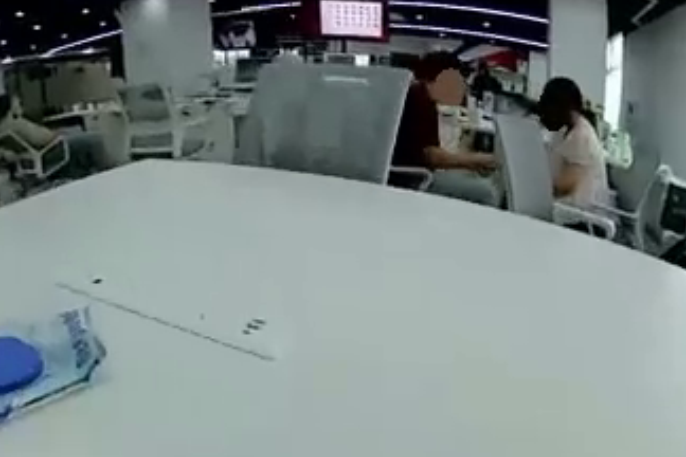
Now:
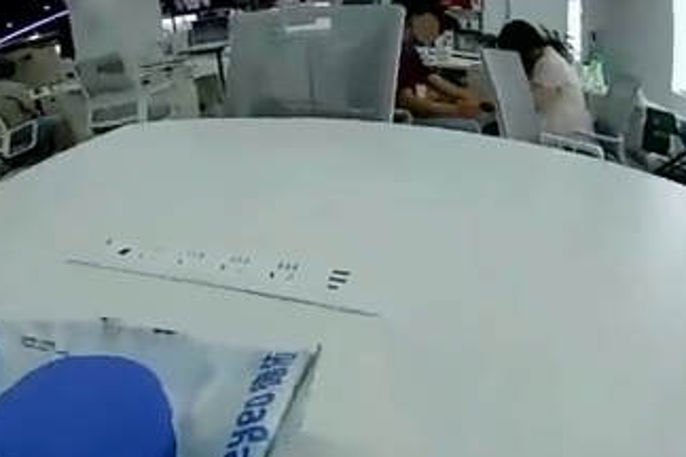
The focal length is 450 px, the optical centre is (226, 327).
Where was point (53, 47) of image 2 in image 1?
[104, 64]
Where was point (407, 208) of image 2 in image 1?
[352, 270]
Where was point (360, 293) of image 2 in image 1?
[271, 339]
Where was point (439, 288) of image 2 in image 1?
[341, 345]
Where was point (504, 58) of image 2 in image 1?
[525, 126]
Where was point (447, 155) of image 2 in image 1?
[422, 221]
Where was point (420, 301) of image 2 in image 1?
[318, 354]
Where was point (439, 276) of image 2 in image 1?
[348, 334]
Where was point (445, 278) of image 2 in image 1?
[353, 336]
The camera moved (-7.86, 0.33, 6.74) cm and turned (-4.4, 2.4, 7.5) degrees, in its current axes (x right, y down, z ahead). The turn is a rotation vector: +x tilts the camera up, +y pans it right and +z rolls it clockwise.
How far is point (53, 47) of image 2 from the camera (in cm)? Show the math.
In image 1: (104, 64)
Lens distortion: too large to triangulate
Depth by eye ≈ 459.8 cm
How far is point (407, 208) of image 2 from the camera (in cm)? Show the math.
In image 1: (352, 270)
Lens distortion: too large to triangulate
Depth by eye ≈ 43.4 cm
